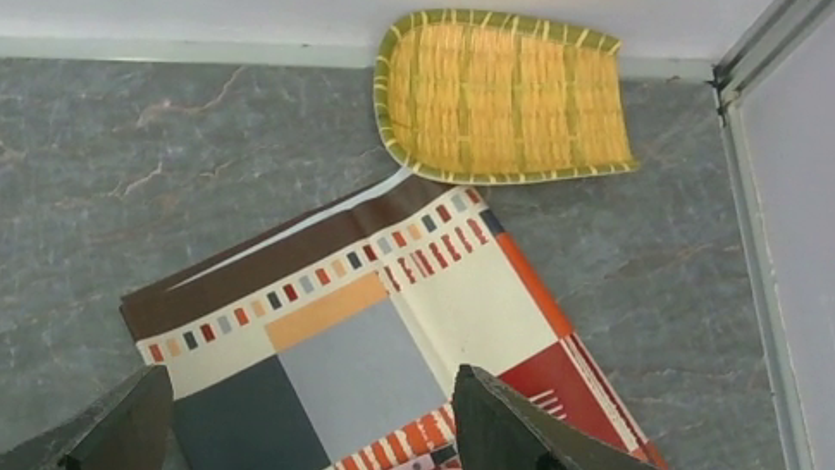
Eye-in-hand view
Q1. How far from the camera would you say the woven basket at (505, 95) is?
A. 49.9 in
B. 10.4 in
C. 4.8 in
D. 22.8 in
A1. D. 22.8 in

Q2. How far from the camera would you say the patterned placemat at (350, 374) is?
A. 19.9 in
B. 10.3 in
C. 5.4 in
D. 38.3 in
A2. A. 19.9 in

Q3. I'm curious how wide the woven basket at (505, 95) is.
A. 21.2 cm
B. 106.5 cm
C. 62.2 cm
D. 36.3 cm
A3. A. 21.2 cm

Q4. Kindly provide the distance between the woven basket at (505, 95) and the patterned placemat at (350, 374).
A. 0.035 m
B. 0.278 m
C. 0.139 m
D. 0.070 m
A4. B. 0.278 m

